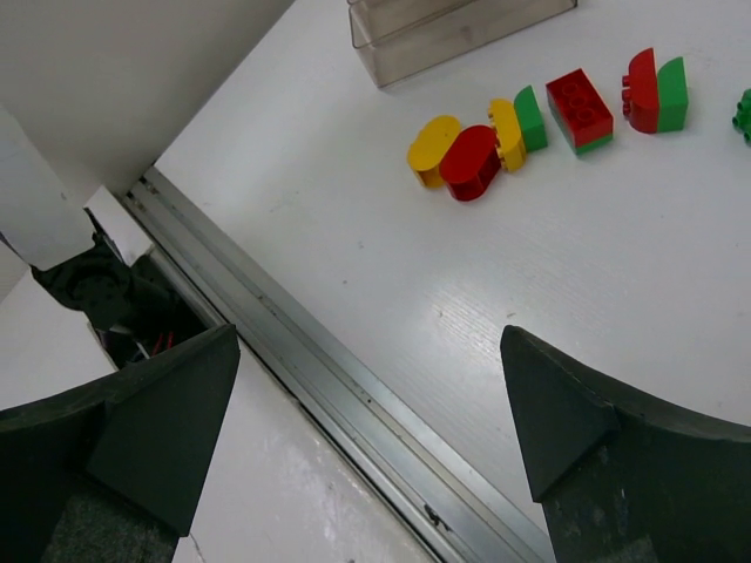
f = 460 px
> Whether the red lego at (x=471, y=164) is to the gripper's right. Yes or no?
Yes
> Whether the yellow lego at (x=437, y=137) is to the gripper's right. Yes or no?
Yes
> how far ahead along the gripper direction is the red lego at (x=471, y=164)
10.0 in
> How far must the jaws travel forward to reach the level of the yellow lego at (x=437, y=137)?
11.6 in
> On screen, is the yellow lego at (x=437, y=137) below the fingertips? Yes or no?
No
